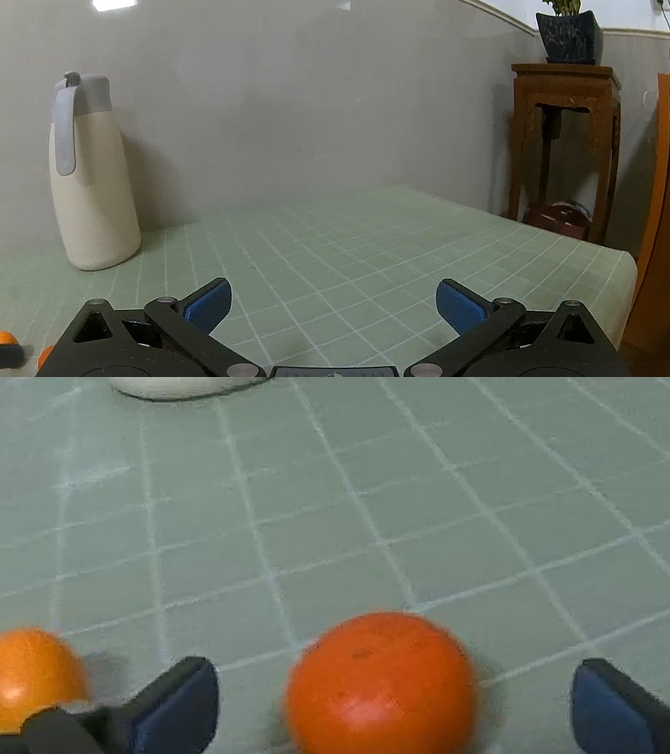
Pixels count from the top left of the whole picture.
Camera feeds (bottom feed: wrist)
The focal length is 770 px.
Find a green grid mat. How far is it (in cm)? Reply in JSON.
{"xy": [624, 492], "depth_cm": 25.1}
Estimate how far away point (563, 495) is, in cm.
25.4
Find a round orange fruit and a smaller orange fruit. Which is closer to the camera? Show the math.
Round orange fruit: at (381, 702), depth ≈ 14.7 cm
Smaller orange fruit: at (30, 676), depth ≈ 16.9 cm
Comparison: 14.7 < 16.9
Closer to the camera: round orange fruit
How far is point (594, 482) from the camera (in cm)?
25.8
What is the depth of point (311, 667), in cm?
15.7
